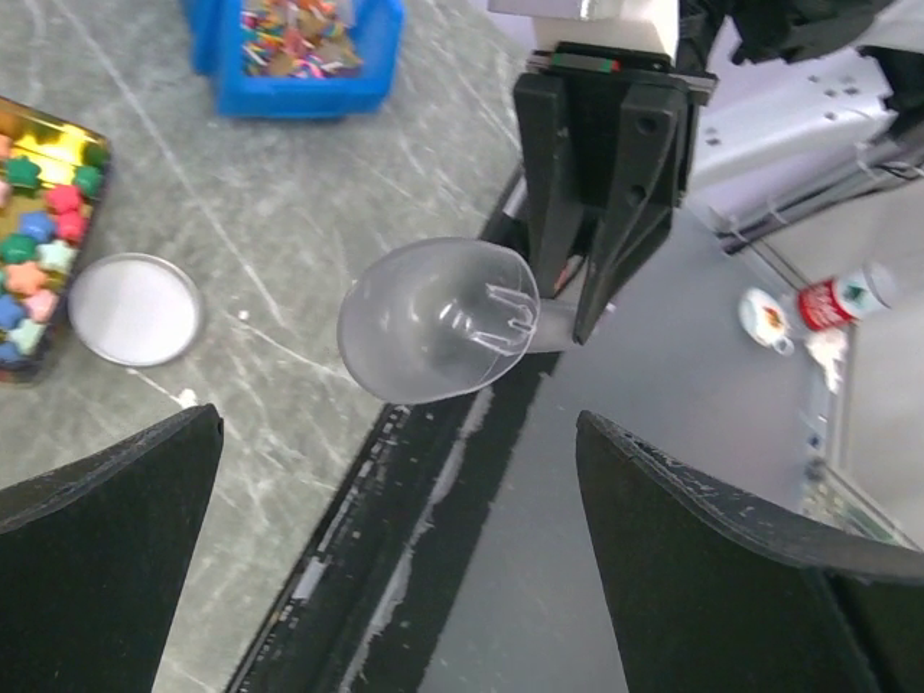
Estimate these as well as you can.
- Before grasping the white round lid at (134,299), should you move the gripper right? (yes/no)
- No
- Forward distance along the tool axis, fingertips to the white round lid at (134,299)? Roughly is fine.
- Looks like 23 centimetres.
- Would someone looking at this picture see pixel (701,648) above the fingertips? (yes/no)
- No.
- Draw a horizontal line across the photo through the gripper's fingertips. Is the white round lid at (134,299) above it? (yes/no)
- Yes.
